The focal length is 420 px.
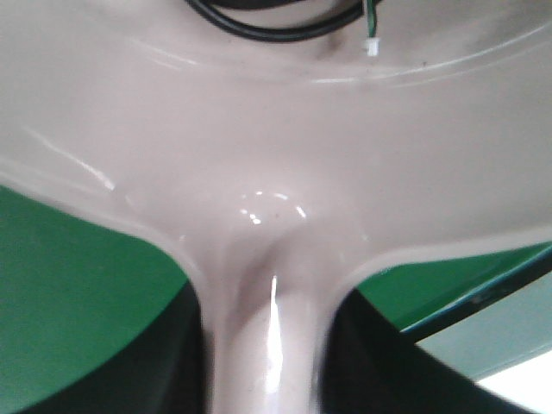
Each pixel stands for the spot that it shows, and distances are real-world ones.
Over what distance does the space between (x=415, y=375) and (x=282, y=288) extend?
0.030 meters

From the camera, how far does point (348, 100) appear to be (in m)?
0.126

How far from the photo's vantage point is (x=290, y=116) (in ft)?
0.416

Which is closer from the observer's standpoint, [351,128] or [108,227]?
[351,128]

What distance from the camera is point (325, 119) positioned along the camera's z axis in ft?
0.410

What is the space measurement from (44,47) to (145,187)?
0.044 meters

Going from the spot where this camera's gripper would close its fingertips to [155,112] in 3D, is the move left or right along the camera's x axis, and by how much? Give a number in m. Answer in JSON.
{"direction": "left", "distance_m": 0.031}

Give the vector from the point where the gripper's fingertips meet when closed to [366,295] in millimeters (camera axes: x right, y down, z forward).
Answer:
(51, 24, 92)

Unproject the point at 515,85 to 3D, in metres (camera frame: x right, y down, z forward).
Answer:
(0.067, -0.027, 0.114)

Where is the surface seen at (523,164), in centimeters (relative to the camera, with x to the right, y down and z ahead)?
(6.3, -0.6, 10.3)

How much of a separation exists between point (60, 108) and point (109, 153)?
1.6cm

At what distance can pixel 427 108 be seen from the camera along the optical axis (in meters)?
0.121

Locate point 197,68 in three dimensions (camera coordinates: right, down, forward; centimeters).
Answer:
(-2.1, -3.7, 13.3)

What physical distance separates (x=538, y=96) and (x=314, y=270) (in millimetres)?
75

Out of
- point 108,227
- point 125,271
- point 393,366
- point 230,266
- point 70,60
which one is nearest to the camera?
point 393,366

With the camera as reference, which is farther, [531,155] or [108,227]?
[108,227]

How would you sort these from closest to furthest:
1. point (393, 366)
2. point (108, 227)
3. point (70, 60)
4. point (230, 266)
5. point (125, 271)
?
point (393, 366), point (230, 266), point (70, 60), point (108, 227), point (125, 271)

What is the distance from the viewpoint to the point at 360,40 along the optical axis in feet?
0.404

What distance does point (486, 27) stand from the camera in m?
0.116

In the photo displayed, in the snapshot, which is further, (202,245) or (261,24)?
(261,24)

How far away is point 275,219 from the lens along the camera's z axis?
0.340 ft

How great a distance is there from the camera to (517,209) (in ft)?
0.351

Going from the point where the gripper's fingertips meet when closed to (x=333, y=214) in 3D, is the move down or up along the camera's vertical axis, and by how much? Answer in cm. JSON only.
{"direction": "up", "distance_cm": 2.3}

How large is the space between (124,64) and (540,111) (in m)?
0.113

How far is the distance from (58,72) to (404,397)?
109 millimetres

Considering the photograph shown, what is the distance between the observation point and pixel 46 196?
18.5cm

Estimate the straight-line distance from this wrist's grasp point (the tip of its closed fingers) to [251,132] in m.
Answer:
0.047
